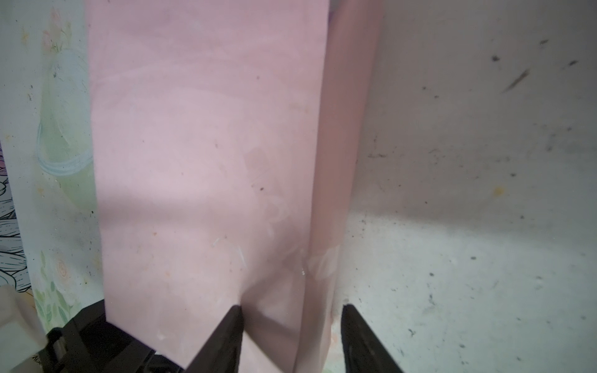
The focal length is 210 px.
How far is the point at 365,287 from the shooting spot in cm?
14.6

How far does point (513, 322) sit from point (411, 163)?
0.098 meters

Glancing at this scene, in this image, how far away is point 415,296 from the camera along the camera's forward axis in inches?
5.26

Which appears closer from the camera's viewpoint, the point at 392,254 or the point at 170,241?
the point at 170,241

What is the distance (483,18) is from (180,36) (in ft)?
0.467

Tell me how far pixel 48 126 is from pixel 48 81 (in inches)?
2.36

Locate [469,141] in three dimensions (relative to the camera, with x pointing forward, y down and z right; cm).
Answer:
(11.2, -2.8, 9.5)

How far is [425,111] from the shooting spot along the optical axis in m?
0.118

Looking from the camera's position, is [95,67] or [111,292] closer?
[95,67]

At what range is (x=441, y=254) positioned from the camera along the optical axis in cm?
12.4

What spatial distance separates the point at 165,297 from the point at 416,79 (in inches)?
6.98

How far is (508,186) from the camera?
0.354 ft

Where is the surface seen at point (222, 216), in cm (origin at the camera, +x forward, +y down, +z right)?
(8.7, 0.7, -3.0)

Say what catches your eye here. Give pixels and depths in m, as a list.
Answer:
- paper (206, 161): 0.086 m

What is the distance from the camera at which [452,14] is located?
108mm

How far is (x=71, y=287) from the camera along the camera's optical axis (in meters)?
0.363

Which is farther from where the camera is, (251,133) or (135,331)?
(135,331)

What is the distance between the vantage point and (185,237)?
0.097 metres
